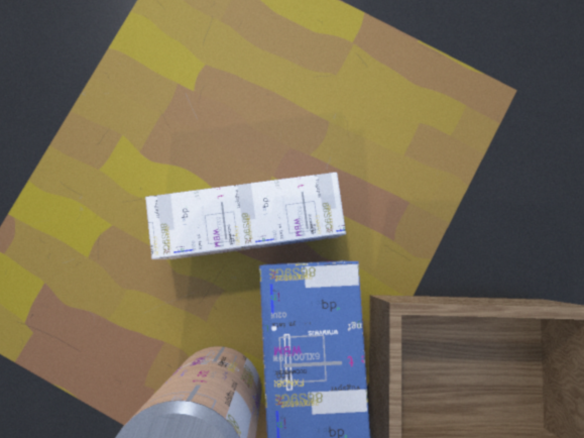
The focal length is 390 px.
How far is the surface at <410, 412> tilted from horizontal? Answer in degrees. Roughly 0°
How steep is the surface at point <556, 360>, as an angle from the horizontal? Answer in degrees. Roughly 90°
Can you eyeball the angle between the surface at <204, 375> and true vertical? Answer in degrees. Roughly 0°
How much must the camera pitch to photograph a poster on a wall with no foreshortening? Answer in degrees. Roughly 84°
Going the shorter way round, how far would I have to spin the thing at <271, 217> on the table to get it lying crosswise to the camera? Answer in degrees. Roughly 8°
